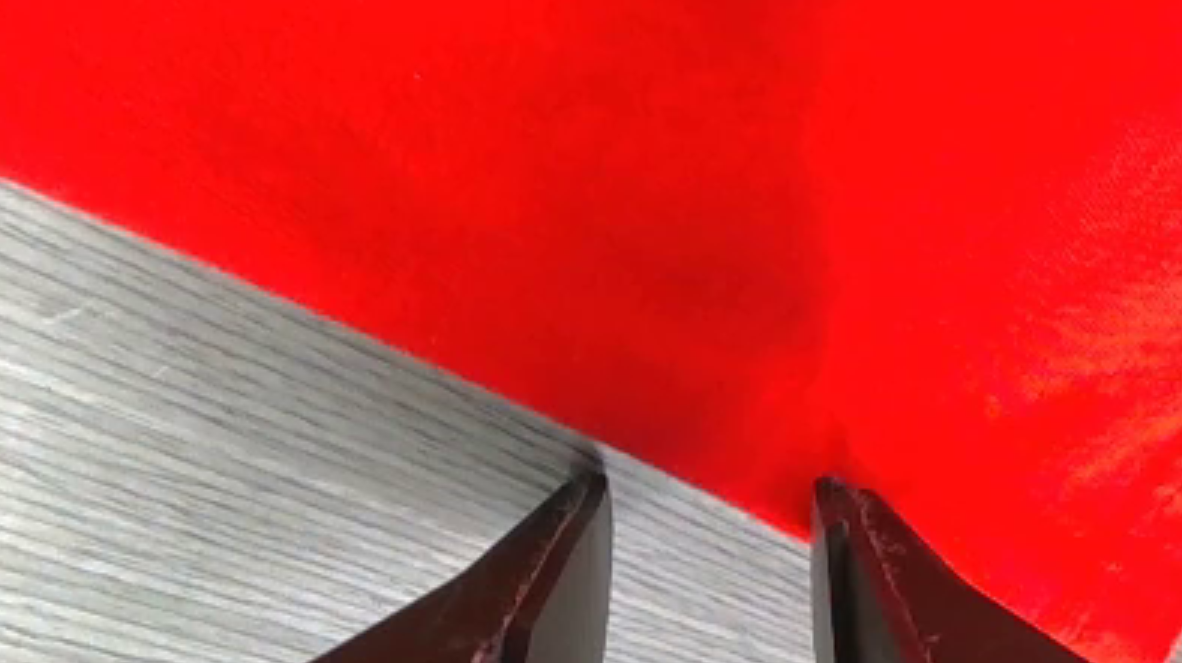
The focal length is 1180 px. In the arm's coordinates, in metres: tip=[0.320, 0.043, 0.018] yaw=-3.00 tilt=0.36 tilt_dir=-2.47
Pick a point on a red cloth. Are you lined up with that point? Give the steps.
Red cloth: at (955, 82)
Spot straight below the gripper: (701, 493)
Gap right in the picture ~ 0.028 m
Gap up in the picture ~ 0.054 m
Picture right, in the arm's axes = (cos(yaw), sin(yaw)) = (cos(-3.00), sin(-3.00)) = (-0.990, -0.141)
Picture up, in the arm's axes = (-sin(yaw), cos(yaw)) = (0.141, -0.990)
Move = gap right * picture right + gap up * picture up = 0.028 * (-0.990, -0.141) + 0.054 * (0.141, -0.990) = (-0.020, -0.057) m
Goal = tip + move = (0.320, 0.043) + (-0.020, -0.057) = (0.300, -0.014) m
Distance to move = sqrt((-0.020)**2 + (-0.057)**2) = 0.060 m
Lined up (within 0.02 m)? 0.060 >= 0.02, so no
